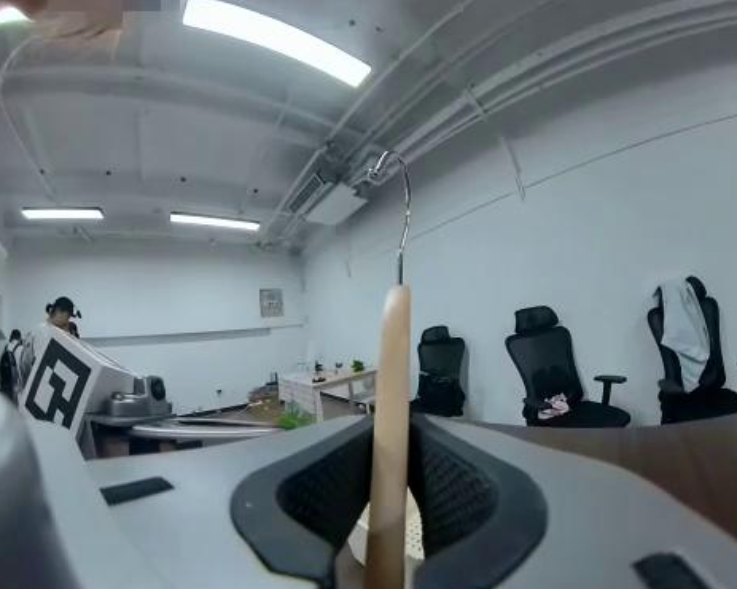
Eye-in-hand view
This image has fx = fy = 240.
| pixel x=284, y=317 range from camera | 490.0 centimeters |
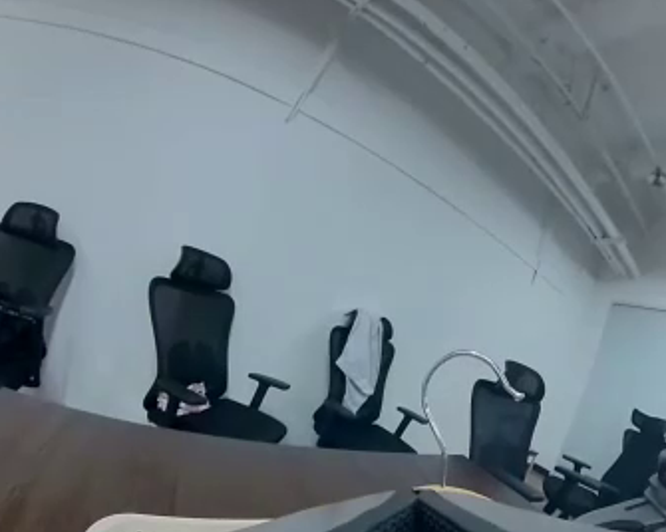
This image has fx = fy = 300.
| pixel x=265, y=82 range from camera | 189.0 centimeters |
